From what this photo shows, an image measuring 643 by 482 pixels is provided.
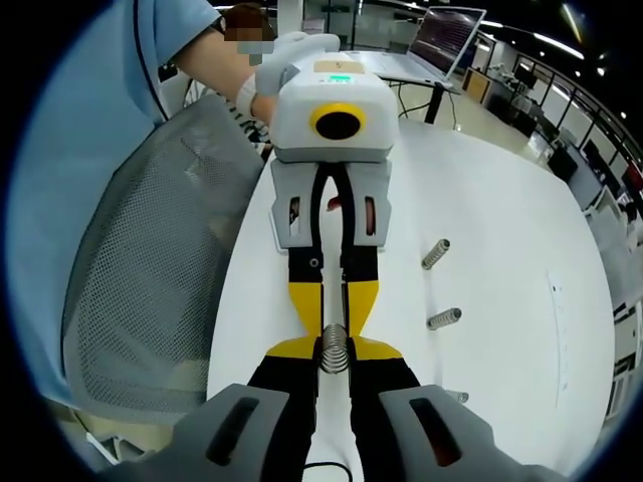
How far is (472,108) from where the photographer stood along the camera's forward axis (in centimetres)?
262.4

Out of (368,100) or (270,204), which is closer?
(368,100)

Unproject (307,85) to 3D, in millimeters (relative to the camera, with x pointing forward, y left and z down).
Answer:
(78, 10, -73)

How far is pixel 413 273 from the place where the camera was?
258 mm

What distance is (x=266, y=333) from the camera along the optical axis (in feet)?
0.711

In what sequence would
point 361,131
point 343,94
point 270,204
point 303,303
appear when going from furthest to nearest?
point 270,204 → point 303,303 → point 361,131 → point 343,94

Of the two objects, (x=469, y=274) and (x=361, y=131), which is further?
(x=469, y=274)

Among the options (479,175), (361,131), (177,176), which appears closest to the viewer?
(361,131)

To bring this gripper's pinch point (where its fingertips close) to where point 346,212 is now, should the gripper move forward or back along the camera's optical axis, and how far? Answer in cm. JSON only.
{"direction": "forward", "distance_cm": 2.1}

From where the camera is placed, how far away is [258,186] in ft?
1.087

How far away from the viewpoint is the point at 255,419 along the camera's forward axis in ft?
0.139

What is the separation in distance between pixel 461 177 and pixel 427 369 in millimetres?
368

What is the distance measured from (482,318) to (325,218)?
26.6 centimetres

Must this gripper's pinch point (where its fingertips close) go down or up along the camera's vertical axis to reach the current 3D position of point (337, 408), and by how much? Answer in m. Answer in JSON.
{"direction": "down", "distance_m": 0.109}

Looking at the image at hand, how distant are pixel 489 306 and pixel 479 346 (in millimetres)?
62

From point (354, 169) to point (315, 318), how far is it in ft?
0.336

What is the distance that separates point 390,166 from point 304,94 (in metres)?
0.082

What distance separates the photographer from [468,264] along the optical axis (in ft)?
0.870

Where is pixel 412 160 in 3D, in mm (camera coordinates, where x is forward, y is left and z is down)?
(381, -165, -171)

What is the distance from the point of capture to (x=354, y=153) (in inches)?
4.88

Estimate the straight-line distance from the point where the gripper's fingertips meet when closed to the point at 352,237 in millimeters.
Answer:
68

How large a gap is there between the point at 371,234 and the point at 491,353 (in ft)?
0.829

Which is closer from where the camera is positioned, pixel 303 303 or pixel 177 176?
pixel 303 303

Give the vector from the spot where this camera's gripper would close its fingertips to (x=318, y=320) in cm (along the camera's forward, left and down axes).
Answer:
(0.4, 1.1, -1.4)

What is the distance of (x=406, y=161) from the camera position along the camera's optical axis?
1.241ft

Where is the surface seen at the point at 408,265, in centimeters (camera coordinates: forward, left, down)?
(26.4, -10.2, 2.6)

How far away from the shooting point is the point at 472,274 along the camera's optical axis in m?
0.257
